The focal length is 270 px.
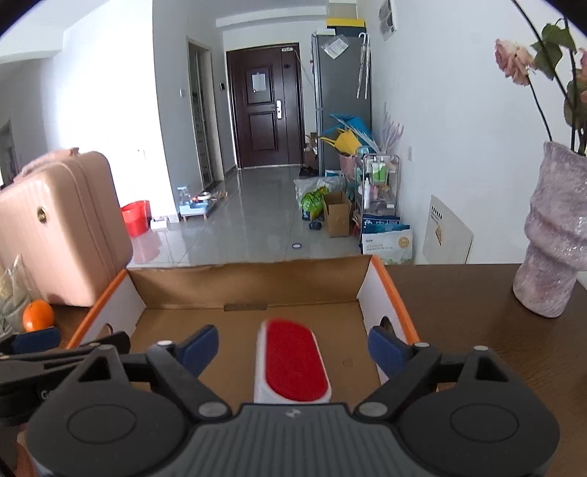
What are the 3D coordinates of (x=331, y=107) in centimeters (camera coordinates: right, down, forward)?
(36.0, -154.4, 234.8)

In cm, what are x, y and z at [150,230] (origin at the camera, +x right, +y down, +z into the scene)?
(-149.6, -36.4, 256.1)

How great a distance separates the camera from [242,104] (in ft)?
12.448

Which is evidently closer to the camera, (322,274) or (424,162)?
(322,274)

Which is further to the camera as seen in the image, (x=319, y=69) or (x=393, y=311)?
(x=319, y=69)

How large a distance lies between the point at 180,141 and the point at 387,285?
9.591 feet

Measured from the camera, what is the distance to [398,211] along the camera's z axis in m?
1.749

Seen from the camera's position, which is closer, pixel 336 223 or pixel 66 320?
pixel 66 320

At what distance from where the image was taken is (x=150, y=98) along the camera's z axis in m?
1.903

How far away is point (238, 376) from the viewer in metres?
0.262

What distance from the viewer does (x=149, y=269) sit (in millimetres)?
319

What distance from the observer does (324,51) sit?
2.018 meters

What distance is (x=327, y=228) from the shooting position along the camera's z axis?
217.2cm

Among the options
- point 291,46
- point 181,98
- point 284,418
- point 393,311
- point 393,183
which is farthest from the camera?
point 291,46

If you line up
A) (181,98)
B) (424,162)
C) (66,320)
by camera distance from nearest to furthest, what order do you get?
(66,320), (424,162), (181,98)

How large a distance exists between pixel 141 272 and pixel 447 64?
128.0 centimetres

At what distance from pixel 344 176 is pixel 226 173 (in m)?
2.339

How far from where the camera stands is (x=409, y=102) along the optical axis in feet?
4.271

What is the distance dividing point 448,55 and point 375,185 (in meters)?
0.998

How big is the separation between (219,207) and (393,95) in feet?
6.872

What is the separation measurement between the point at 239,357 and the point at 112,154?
2893mm

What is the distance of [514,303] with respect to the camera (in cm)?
30.9

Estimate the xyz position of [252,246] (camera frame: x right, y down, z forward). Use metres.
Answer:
(-0.330, -0.146, 2.121)
